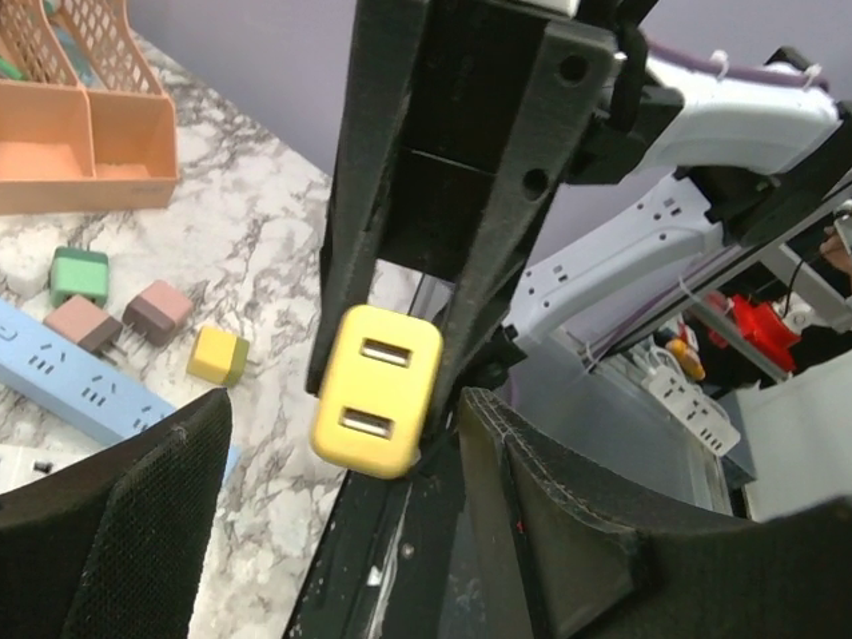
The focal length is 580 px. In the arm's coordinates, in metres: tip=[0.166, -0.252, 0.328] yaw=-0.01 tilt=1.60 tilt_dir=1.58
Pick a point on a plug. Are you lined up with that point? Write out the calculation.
Plug: pixel (375, 391)
Where the gripper would land if lowered vertically: (344, 400)
Error right in the image ≈ 0.002 m
Error up in the image ≈ -0.003 m
Image right, in the arm's axes = (cos(yaw), sin(yaw)) = (cos(-0.01), sin(-0.01)) = (1.000, -0.010)
Image up, in the arm's axes = (-sin(yaw), cos(yaw)) = (0.010, 1.000)
Move = error right × image right + error up × image up = 0.002 × (1.000, -0.010) + (-0.003) × (0.010, 1.000) = (0.002, -0.003) m
Goal = tip + move = (0.166, -0.252) + (0.002, -0.003) = (0.168, -0.255) m
Length of the move = √(0.002² + (-0.003)²) = 0.004 m
Lined up (within 0.02 m)? 0.004 < 0.02, so yes
